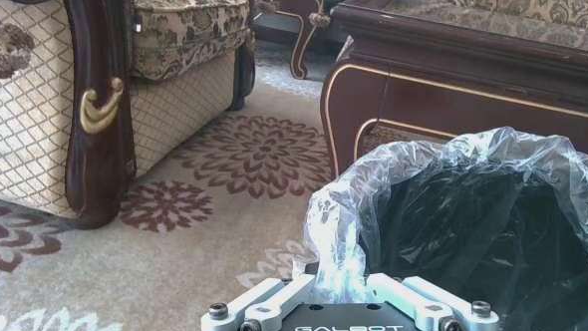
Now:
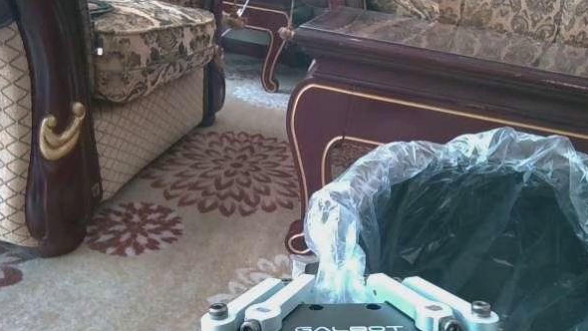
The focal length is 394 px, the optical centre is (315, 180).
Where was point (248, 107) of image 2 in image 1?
[277, 93]
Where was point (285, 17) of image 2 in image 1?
[316, 3]
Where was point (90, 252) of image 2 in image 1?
[123, 227]
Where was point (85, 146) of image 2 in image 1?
[122, 121]
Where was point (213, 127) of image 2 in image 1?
[242, 111]
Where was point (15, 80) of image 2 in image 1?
[59, 53]
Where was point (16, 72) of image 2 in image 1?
[60, 45]
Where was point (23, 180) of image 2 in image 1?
[64, 152]
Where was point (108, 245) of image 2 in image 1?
[140, 221]
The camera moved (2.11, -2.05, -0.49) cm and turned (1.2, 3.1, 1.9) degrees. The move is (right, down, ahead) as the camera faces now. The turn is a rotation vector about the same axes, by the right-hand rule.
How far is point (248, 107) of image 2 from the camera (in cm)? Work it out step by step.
Match in image 1: (277, 93)
Lens distortion: small
Corrected for the turn = (277, 93) rotated by (-1.2, -3.1, -1.9) degrees = (253, 103)
Shift in x = 253 - 248 = 5 px, too small to triangulate
Depth by eye ~ 176.1 cm
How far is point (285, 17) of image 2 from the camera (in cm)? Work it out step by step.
Match in image 1: (316, 3)
Lens distortion: small
Corrected for the turn = (316, 3) rotated by (-1.2, -3.1, -1.9) degrees = (289, 13)
Shift in x = 289 - 285 = 4 px, too small to triangulate
Depth by eye ~ 181.9 cm
